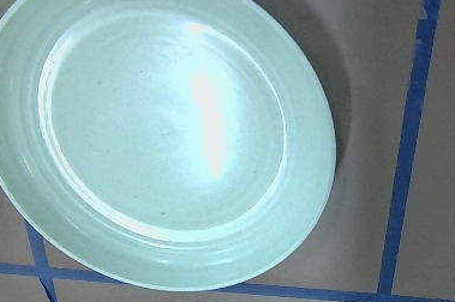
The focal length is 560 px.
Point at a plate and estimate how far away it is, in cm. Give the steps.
Position in the image: (155, 121)
Opposite edges: (6, 13), (304, 236)
Apparent size = sqrt((304 - 6)^2 + (236 - 13)^2) = 372 px
Physical size ≈ 19.2 cm
Depth = focal length * physical size / apparent size = 560 * 19.2 / 372 = 28.9 cm
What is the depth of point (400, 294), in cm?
37.9
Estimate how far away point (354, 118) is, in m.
0.316
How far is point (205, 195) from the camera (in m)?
0.341
